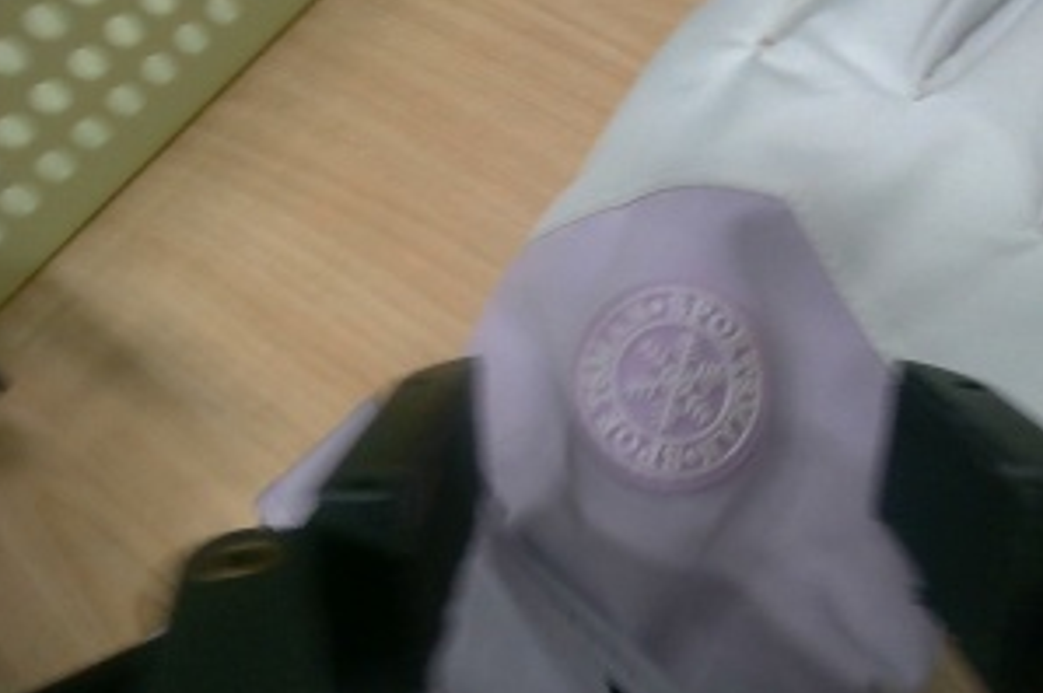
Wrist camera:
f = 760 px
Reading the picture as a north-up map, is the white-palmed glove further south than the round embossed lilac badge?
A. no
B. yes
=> A
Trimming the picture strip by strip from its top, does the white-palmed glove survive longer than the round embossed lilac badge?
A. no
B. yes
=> A
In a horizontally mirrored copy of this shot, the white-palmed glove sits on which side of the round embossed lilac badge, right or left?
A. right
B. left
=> B
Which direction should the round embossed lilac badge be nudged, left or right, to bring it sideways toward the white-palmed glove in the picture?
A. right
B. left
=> A
